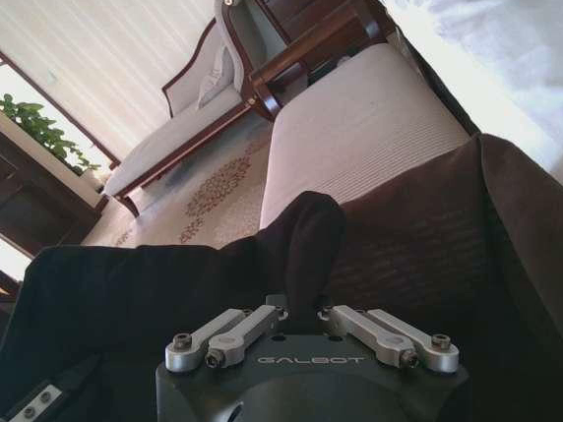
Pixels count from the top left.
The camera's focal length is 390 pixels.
The photo places the spot at (488,212) at a depth of 28.7 cm.
The straight-line distance between the spot at (75,185) and the spot at (379,322) is 471.5 cm.
The distance between the lens and the spot at (409,186) is 29.4 cm.
The distance between the camera and the spot at (221,220) comes out to 220.7 cm.
